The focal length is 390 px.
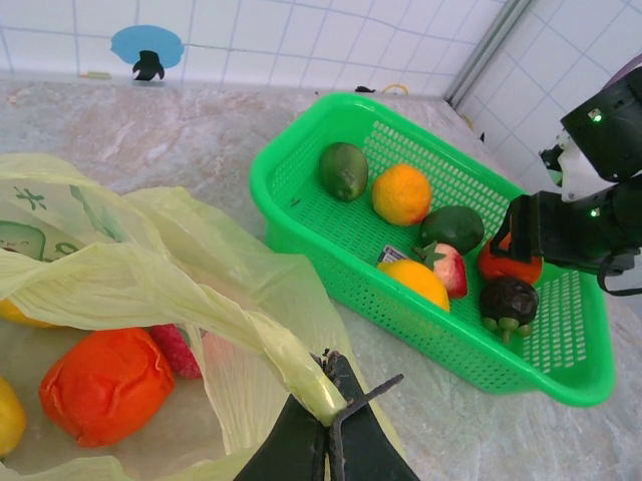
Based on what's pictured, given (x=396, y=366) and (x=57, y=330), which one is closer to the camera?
(x=57, y=330)

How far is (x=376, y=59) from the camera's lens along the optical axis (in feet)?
2.32

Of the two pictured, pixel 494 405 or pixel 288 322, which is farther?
pixel 494 405

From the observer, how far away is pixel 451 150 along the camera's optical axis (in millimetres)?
484

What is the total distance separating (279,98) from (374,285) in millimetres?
393

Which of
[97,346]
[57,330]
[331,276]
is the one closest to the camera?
[97,346]

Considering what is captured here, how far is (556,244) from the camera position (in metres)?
0.35

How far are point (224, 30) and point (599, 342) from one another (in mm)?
586

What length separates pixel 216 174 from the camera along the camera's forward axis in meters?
0.46

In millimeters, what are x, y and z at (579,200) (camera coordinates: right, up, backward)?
(231, 37, -347)

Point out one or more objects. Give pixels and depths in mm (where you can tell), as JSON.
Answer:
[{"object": "bright green basket", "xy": [301, 230], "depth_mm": 318}, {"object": "orange-red fruit", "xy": [105, 386], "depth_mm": 232}, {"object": "pink fruit", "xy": [176, 346], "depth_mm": 277}, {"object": "plastic bag", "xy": [150, 271]}, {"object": "yellow fruit", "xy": [8, 416]}]

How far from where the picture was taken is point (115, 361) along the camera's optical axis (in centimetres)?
24.1

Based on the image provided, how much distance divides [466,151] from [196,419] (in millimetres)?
632

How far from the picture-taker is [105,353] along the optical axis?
0.792 ft

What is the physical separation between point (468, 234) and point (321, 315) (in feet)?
0.75

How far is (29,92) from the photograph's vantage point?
1.427ft

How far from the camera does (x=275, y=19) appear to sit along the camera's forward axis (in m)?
0.56

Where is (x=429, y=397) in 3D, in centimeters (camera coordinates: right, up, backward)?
(10.6, -15.0, -37.9)
